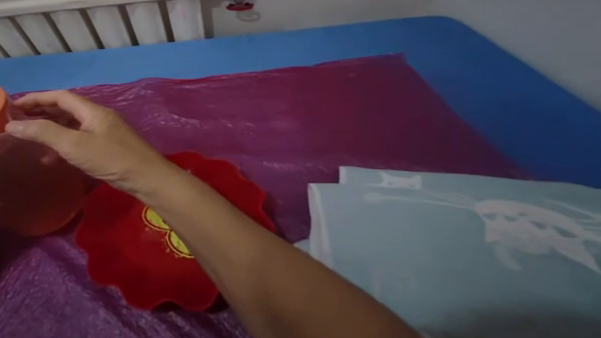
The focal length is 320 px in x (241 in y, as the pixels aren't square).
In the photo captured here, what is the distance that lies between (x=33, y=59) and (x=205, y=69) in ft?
1.48

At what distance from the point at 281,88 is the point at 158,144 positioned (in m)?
0.23

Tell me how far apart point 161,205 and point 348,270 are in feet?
0.56

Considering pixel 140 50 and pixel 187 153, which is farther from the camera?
pixel 140 50

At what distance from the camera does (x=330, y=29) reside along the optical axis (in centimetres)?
68.4

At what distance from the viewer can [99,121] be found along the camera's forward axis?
8.20 inches

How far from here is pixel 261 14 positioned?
0.66m

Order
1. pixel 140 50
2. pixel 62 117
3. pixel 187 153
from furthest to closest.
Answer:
pixel 140 50
pixel 187 153
pixel 62 117

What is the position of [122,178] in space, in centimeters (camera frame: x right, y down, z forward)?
(-11.4, 1.5, 20.8)

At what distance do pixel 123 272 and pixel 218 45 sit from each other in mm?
552

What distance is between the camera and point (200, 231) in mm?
231

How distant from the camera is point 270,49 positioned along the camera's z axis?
0.60m

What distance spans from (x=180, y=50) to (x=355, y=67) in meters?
0.33

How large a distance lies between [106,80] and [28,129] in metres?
0.40

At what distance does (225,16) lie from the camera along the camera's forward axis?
0.64 metres

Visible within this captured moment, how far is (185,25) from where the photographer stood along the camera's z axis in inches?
22.87

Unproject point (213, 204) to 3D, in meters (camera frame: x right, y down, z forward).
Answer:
(-0.055, 0.034, 0.231)

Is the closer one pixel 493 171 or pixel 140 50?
pixel 493 171

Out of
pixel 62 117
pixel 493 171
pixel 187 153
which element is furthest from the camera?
pixel 493 171

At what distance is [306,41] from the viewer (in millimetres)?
631

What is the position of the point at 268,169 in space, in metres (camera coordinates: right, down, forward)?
(-0.034, 0.003, 0.418)

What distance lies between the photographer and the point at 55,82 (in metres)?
0.49
